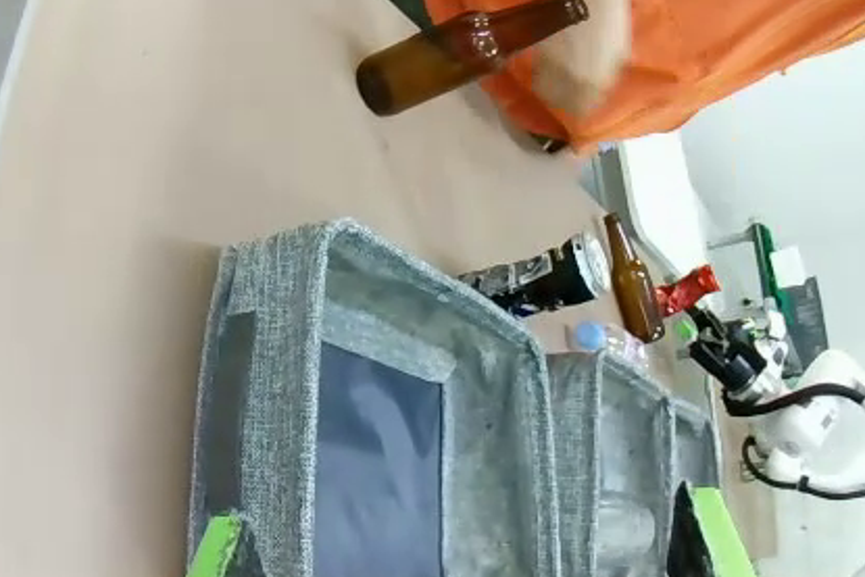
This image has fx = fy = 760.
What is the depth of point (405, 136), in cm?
65.8
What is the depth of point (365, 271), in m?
0.44
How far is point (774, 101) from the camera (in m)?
2.49
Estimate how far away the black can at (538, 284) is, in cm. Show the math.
Real size ≈ 4.3 cm
Endpoints: (530, 260), (547, 309)
Apparent size = √((547 - 530)² + (309 - 260)²) = 52 px
Distance = focal length × real size / apparent size = 760 × 4.3 / 52 = 62.8 cm
